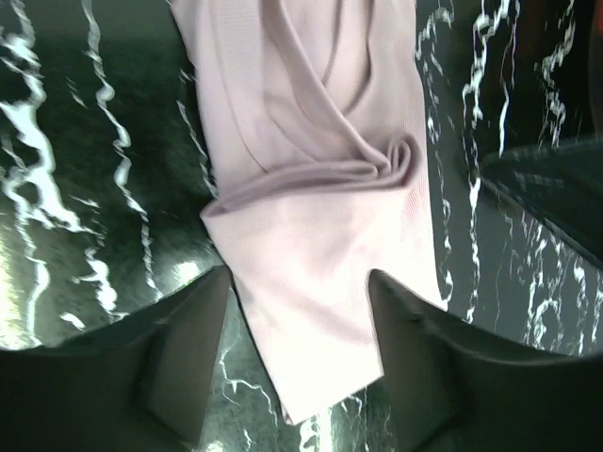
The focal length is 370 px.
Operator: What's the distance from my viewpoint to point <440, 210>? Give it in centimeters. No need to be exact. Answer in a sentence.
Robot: Looking through the camera, point <440, 210> is about 31 centimeters away.
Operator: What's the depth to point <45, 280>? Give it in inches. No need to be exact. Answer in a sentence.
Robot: Looking through the camera, point <45, 280> is about 7 inches away.
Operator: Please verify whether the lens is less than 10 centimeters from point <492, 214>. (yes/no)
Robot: no
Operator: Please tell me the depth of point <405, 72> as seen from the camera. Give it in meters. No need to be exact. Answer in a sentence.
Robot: From the lens, point <405, 72> is about 0.26 meters away.
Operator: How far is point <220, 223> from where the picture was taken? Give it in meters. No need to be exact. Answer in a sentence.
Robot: Relative to the camera, point <220, 223> sits at a depth of 0.20 meters.
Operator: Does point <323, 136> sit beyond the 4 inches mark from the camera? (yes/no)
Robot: yes
